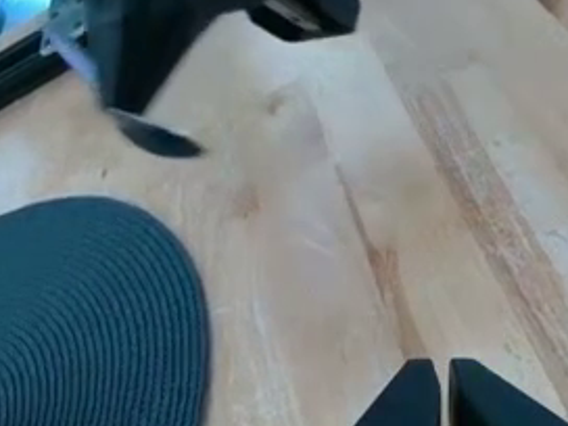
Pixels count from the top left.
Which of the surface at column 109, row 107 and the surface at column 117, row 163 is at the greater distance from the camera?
The surface at column 117, row 163
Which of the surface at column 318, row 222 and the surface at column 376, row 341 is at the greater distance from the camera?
The surface at column 318, row 222
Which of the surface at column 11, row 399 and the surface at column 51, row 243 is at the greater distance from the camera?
The surface at column 51, row 243
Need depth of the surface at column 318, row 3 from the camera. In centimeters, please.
About 31.5 centimetres
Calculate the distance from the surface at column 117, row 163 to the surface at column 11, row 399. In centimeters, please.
About 17.3 centimetres
